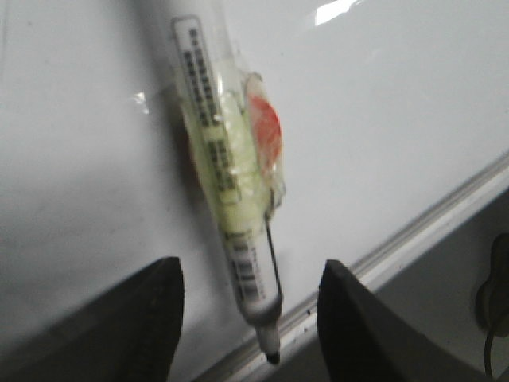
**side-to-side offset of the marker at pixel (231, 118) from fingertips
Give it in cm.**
I'd say 0.6 cm to the left.

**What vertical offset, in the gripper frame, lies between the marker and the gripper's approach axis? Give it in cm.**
Go 5.1 cm up.

